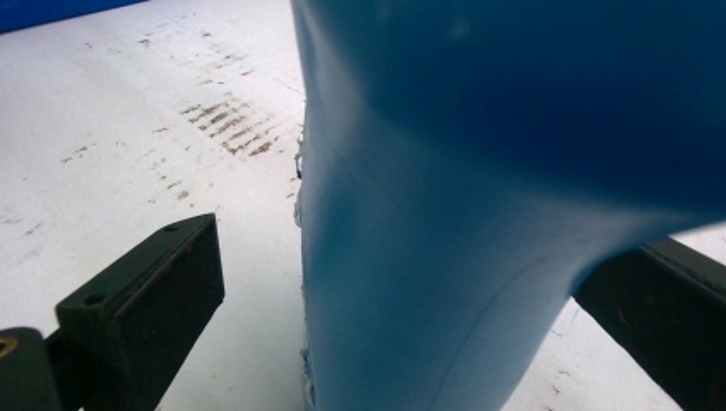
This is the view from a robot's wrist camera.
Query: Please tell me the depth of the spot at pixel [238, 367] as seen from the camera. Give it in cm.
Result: 14 cm
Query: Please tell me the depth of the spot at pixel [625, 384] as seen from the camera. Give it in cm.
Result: 15 cm
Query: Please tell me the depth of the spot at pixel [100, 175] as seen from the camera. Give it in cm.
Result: 21 cm
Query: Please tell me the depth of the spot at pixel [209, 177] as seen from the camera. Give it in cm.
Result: 21 cm
